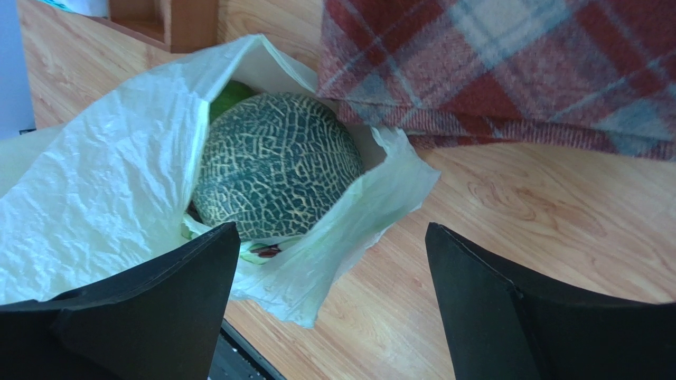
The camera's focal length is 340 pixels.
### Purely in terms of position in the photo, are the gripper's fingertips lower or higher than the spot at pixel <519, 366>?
higher

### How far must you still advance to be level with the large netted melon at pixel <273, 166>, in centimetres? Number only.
4.6

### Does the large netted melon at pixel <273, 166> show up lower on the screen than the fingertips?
no

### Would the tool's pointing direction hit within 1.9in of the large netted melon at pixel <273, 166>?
yes

